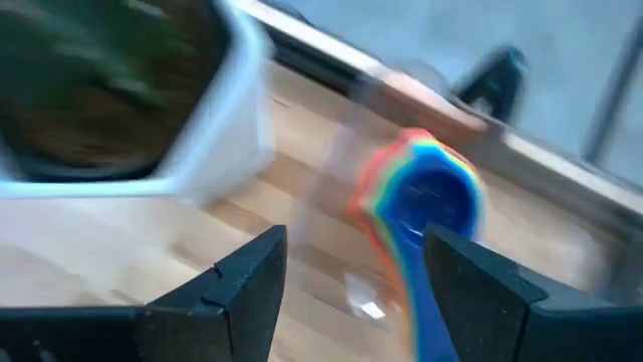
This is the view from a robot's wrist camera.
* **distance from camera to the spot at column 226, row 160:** 0.216 m.
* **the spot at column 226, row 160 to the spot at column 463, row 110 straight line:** 0.185 m.
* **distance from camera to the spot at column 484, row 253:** 0.082 m.
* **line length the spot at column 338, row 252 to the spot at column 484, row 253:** 0.189 m.
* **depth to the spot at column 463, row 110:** 0.258 m.
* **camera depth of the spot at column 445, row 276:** 0.090 m.
